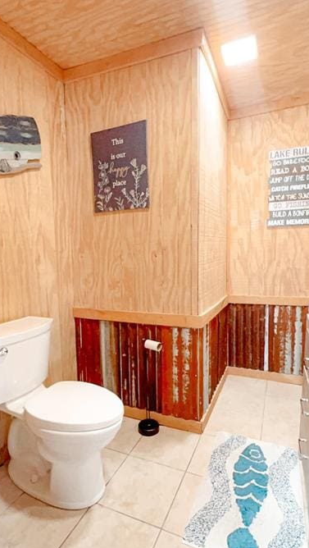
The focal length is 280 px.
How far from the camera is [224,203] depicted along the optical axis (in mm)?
2441

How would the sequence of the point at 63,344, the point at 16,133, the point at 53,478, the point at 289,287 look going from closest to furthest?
the point at 53,478
the point at 16,133
the point at 63,344
the point at 289,287

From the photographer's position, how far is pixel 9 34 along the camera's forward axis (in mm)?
1597

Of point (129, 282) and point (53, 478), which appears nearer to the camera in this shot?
point (53, 478)

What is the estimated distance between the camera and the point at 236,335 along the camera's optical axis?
2.62 meters

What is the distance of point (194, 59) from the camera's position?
1.62 m

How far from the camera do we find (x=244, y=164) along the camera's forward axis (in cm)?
251

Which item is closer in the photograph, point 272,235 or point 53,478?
point 53,478

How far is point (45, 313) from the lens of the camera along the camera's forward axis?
1.85 metres

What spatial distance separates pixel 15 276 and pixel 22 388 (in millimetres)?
628

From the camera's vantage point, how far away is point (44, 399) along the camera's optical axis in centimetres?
130

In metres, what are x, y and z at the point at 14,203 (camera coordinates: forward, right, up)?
(1.64, -0.80, 0.40)

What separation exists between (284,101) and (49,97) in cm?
178

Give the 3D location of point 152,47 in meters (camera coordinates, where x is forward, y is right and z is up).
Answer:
(1.71, -0.01, 1.29)

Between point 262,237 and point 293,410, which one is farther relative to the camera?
point 262,237

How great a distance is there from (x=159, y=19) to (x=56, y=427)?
6.69 ft

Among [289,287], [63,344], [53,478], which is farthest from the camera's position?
[289,287]

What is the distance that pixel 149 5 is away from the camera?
147cm

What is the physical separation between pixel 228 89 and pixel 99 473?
2617 mm

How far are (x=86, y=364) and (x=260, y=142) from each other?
7.50 ft

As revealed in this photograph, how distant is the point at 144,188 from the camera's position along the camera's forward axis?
1787mm

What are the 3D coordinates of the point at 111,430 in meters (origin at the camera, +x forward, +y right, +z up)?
(1.17, -0.18, -0.66)

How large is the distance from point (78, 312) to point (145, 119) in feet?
4.44
